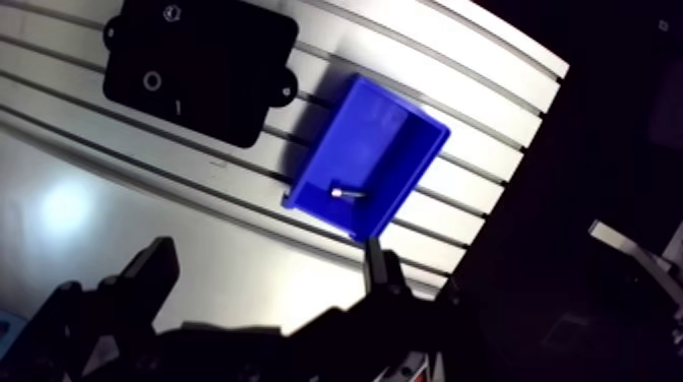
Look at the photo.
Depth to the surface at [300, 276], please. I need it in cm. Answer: Depth: 50.3 centimetres.
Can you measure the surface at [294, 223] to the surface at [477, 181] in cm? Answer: The distance is about 23.2 centimetres.
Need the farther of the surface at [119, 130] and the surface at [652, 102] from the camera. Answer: That would be the surface at [652, 102].
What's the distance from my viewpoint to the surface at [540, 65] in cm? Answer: Close to 39.5 centimetres.
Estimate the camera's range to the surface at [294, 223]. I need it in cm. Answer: About 48.5 centimetres from the camera.
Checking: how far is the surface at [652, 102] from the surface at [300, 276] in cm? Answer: roughly 160.2 centimetres
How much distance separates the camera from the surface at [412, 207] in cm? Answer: 47.0 centimetres, roughly.
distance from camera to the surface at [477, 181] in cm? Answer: Approximately 45.6 centimetres.
